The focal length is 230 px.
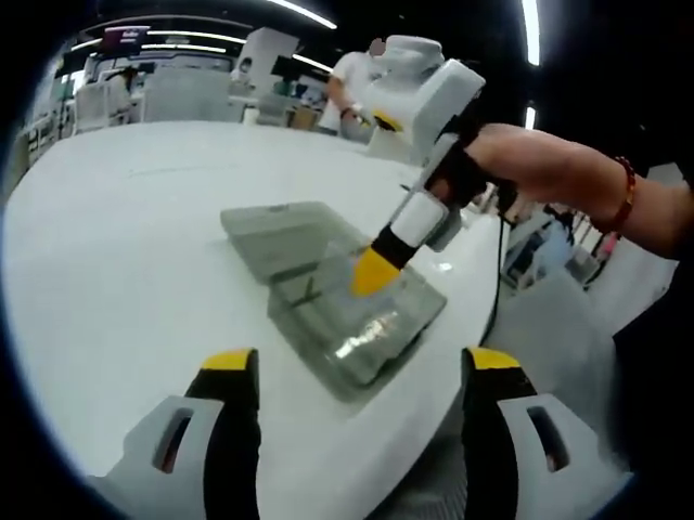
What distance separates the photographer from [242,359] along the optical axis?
0.09 metres

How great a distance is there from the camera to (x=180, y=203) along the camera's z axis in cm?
27.1

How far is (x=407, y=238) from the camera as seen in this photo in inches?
5.30

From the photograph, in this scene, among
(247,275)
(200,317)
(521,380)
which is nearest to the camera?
(521,380)

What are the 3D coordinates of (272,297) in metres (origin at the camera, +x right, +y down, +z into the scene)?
(-0.070, 0.038, 0.181)

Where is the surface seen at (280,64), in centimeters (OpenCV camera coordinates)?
(-122.0, -299.2, 261.0)

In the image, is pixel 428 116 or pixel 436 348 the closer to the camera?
pixel 428 116

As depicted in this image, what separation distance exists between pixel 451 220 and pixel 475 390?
105 mm

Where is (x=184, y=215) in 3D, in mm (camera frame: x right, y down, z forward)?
(-243, -52, 257)

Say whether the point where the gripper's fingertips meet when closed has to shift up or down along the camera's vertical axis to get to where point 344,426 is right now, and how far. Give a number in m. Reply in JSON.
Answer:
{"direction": "down", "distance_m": 0.087}

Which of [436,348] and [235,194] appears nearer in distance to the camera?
[436,348]

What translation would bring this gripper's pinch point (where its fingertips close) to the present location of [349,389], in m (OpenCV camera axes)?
(-0.004, 0.068, 0.049)

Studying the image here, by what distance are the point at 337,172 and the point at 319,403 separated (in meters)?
0.62

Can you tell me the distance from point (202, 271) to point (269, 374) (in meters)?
0.13

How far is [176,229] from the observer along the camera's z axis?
0.756 feet

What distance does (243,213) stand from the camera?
0.828 ft

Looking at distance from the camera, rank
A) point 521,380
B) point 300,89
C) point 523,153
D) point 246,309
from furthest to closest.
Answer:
1. point 300,89
2. point 246,309
3. point 523,153
4. point 521,380

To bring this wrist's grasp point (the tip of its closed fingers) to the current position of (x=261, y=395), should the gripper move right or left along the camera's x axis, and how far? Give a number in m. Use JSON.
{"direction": "left", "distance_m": 0.070}

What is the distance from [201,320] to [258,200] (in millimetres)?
248

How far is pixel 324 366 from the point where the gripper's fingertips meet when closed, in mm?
80

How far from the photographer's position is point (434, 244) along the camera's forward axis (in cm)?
15.1

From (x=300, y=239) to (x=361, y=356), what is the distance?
0.17m

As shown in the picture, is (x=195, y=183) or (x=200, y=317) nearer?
(x=200, y=317)

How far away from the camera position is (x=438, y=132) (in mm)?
118

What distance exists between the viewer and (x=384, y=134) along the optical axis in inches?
44.33

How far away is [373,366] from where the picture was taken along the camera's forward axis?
0.501ft

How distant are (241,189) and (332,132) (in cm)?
129.4
